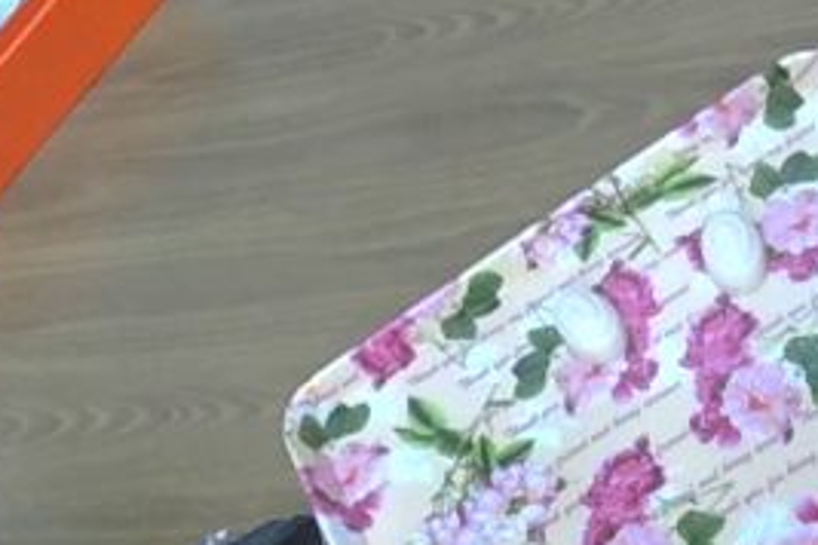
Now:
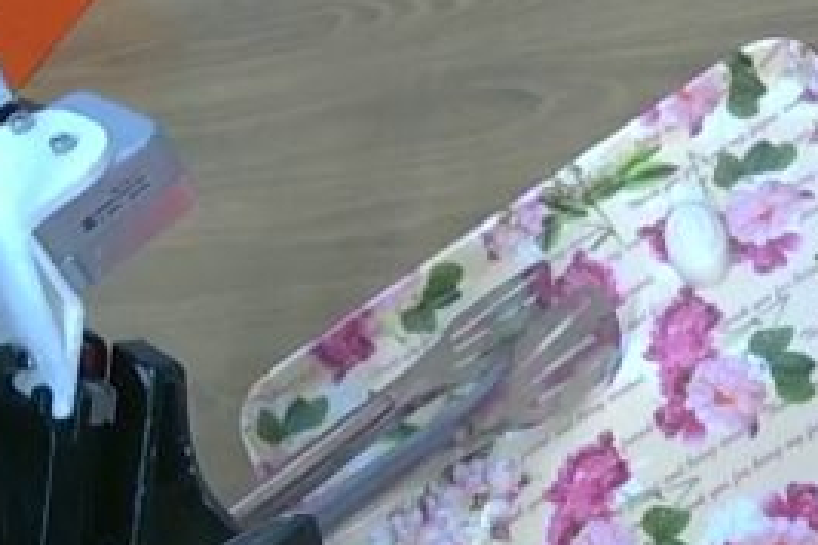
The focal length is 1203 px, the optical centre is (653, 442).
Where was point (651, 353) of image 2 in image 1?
[687, 360]
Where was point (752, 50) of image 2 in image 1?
[789, 63]
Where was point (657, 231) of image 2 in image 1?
[694, 240]
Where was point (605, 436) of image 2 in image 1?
[641, 441]
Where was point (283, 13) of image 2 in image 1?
[330, 30]
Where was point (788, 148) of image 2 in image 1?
out of view
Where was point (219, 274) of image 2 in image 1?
[264, 283]
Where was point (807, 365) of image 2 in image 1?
out of view
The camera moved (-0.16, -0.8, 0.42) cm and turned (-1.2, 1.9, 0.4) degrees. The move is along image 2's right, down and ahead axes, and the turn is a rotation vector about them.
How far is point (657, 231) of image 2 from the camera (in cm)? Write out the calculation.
Match in image 1: (694, 240)
Lens distortion: small
Corrected for the turn = (694, 240) rotated by (1.2, -1.9, -0.4) degrees = (653, 214)
Shift in y = 214 − 231 = -17 px
Pixels from centre = 214 − 442 = -228 px
Depth = (focal length × move down − pixels from centre × move ahead) / shift = (1203 × (-0.8) − (-228) × 0.42) / (-17) = (-962.4 − (-95.76)) / (-17) = -866.64 / (-17) = 51.0 cm
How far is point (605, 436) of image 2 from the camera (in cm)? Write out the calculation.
Match in image 1: (641, 441)
Lens distortion: small
Corrected for the turn = (641, 441) rotated by (1.2, -1.9, -0.4) degrees = (601, 416)
Shift in y = 416 − 436 = -20 px
Pixels from centre = 416 − 442 = -26 px
Depth = (focal length × move down − pixels from centre × move ahead) / shift = (1203 × (-0.8) − (-26) × 0.42) / (-20) = (-962.4 − (-10.92)) / (-20) = -951.48 / (-20) = 47.6 cm
